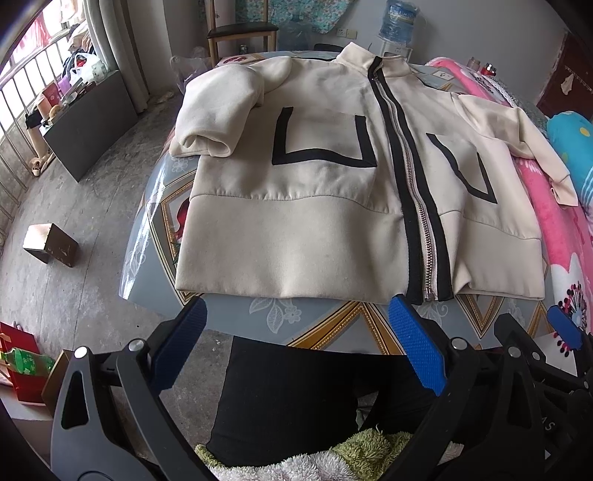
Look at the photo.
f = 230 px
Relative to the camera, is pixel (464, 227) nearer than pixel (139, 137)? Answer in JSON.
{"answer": true}
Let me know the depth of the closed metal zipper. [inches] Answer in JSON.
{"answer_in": 8.3}
